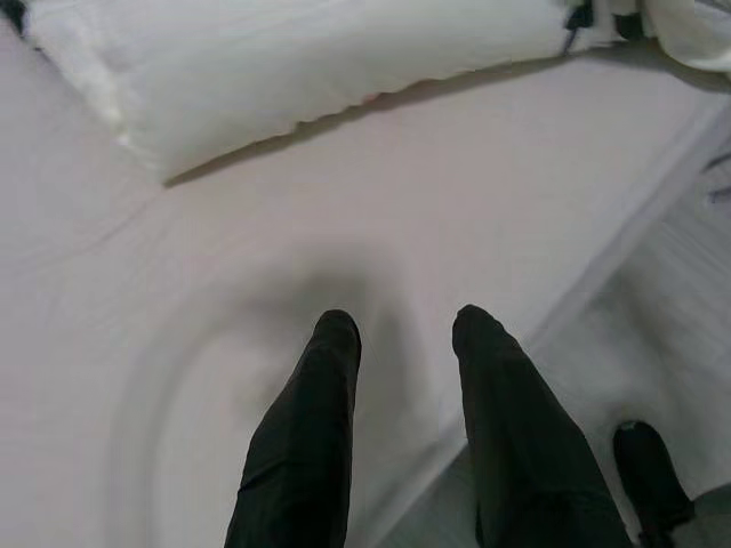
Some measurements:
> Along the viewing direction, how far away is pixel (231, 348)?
233 millimetres
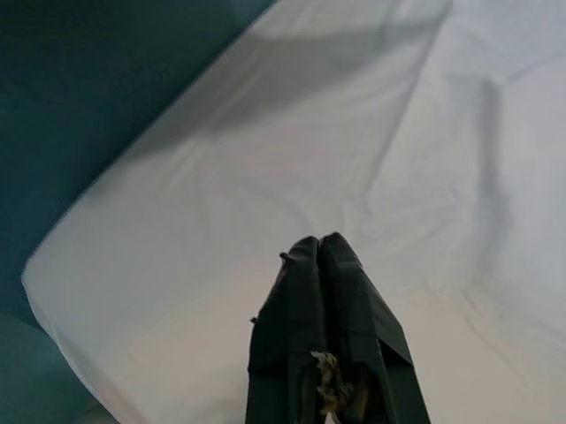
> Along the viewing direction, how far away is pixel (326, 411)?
61 millimetres
